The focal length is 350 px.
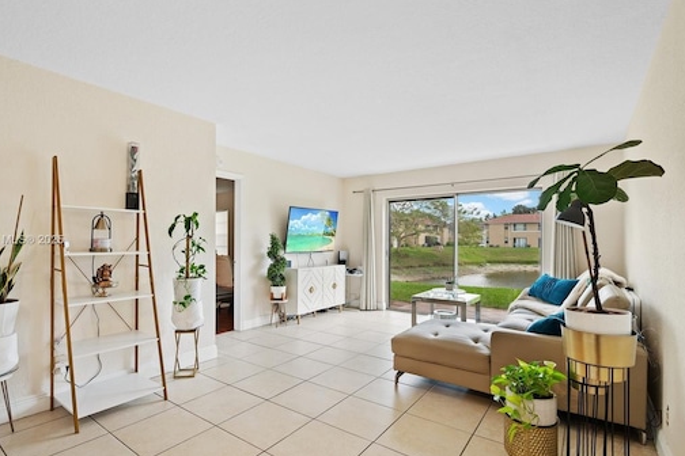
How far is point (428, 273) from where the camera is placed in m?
6.14

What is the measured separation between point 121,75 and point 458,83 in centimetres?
254

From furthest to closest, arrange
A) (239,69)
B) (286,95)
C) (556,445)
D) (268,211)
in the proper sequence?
(268,211) → (286,95) → (239,69) → (556,445)

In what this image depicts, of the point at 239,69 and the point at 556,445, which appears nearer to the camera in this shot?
the point at 556,445

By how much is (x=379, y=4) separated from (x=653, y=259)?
237 cm

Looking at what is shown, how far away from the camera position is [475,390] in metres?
2.69

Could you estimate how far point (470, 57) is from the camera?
7.90 feet

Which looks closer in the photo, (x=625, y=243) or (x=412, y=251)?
(x=625, y=243)

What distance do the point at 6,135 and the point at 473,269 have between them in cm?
564

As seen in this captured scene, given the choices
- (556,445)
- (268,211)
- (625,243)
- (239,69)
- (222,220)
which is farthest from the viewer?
(222,220)

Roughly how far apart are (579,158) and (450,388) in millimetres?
3627

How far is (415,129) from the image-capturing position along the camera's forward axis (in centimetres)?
387

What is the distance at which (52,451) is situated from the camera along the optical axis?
6.20ft

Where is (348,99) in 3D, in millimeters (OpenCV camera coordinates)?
(42, -1100, 3067)

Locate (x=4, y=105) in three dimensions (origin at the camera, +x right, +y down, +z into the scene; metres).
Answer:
(-2.28, -0.82, 2.27)

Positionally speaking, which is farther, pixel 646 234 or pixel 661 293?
pixel 646 234

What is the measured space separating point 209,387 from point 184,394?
21 cm

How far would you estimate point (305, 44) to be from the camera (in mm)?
2210

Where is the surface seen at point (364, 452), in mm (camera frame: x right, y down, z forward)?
(124, 1295, 1970)

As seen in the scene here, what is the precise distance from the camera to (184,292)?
2972 mm

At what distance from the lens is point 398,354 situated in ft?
9.67

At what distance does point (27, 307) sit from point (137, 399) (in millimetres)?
1021

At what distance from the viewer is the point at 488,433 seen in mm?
2216
